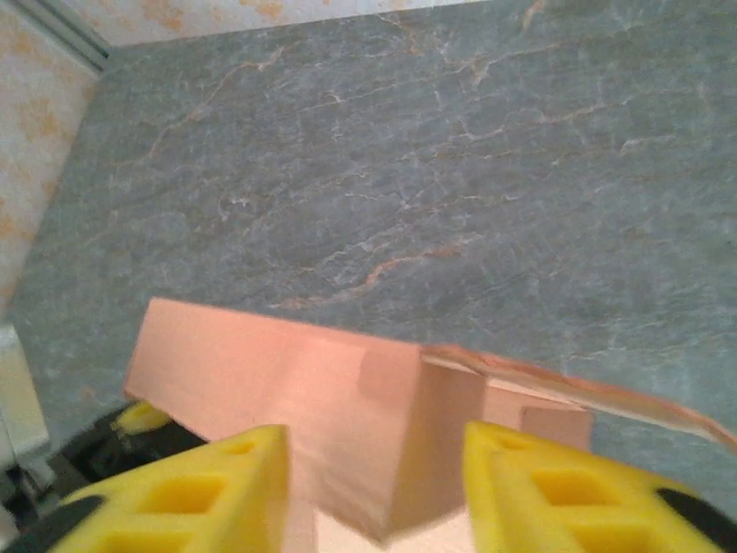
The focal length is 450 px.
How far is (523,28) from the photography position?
39.5 centimetres

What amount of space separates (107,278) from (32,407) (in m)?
0.39

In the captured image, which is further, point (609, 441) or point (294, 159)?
point (294, 159)

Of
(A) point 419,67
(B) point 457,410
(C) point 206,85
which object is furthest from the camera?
(C) point 206,85

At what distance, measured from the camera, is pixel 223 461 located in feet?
0.24

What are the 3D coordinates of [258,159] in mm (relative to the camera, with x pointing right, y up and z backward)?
(-116, 115, -456)

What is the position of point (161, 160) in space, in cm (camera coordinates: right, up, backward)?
(-23.9, 12.7, -50.6)

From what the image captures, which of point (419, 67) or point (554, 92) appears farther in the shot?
point (419, 67)

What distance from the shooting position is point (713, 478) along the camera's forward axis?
0.26m

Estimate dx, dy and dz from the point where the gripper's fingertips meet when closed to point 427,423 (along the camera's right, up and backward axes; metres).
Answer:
(0.011, 0.004, -0.001)

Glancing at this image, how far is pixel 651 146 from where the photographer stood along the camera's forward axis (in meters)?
0.33

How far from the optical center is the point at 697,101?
1.071ft

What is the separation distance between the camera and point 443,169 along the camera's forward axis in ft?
1.25

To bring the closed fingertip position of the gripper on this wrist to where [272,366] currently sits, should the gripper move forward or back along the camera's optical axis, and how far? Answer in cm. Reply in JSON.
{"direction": "forward", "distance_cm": 3.0}

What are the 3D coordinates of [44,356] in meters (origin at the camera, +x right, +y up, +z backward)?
(-0.354, -0.090, -0.479)

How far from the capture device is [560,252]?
328mm

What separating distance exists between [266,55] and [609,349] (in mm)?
449

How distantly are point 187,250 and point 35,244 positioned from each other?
0.24 m

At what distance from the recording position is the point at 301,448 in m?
0.10

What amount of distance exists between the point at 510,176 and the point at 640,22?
16.4cm

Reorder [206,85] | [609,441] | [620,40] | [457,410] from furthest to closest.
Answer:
[206,85] > [620,40] > [609,441] > [457,410]

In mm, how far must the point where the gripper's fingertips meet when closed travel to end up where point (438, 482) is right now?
17

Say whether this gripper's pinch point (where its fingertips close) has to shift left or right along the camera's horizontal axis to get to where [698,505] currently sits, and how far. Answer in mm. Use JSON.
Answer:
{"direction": "right", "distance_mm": 44}

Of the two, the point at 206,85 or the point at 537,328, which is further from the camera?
the point at 206,85

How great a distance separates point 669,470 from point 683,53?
0.30 metres

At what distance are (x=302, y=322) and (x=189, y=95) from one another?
325mm

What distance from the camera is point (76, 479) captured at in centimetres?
15.6
